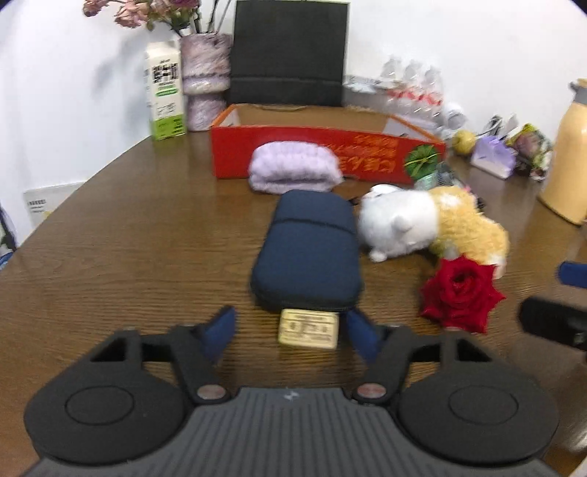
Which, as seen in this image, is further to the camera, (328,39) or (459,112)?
(459,112)

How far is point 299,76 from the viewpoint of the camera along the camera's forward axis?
1.717 feet

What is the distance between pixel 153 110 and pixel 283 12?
0.36m

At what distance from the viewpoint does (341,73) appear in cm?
51.6

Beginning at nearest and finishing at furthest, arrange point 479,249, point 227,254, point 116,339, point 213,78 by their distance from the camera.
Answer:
point 116,339
point 479,249
point 227,254
point 213,78

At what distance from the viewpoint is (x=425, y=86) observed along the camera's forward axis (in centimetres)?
59.4

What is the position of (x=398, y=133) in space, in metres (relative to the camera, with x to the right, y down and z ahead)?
(0.206, -0.214, 0.470)

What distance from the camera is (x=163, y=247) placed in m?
0.22

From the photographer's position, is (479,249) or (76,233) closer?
(479,249)

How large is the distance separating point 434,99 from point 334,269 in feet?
2.27

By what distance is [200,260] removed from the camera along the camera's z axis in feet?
0.70

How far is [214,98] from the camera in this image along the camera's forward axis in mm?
549

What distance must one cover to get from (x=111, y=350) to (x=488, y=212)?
435mm

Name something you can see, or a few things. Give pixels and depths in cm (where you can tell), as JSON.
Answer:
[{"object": "small tan block", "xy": [308, 328], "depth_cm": 14.4}, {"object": "navy pouch", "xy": [308, 257], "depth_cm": 17.8}, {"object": "brown table", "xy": [128, 239], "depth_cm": 23.1}, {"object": "yellow flask", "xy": [572, 154]}]

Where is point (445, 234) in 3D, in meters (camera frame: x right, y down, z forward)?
(0.122, -0.008, 0.195)

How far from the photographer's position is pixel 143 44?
51.6cm

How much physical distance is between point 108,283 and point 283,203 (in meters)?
0.16

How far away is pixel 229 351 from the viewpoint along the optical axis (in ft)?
0.48
